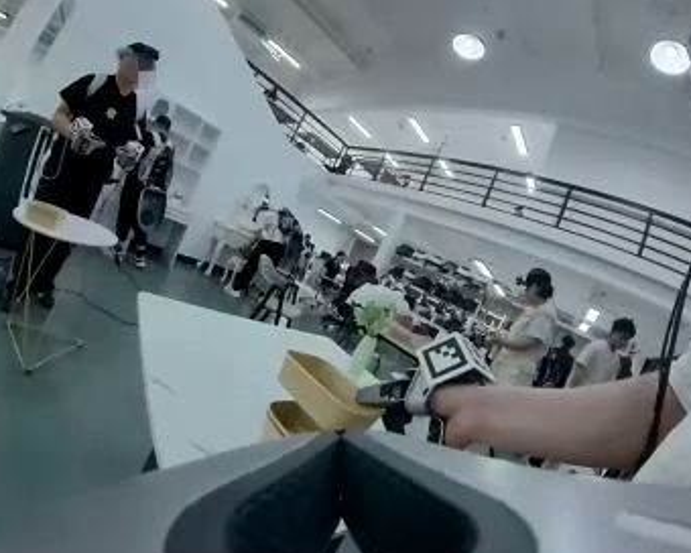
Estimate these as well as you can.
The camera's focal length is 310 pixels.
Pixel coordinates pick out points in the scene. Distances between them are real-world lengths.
the point at (265, 112) distance from the point at (143, 210)	7.1 feet
camera range to the point at (143, 210)	9.6 feet
distance from camera to the point at (84, 389)	3.8 feet
viewer distance to the point at (265, 112)	12.9 feet
viewer distance to the point at (143, 226)	9.8 feet
the point at (137, 33) distance to camera	7.9 feet
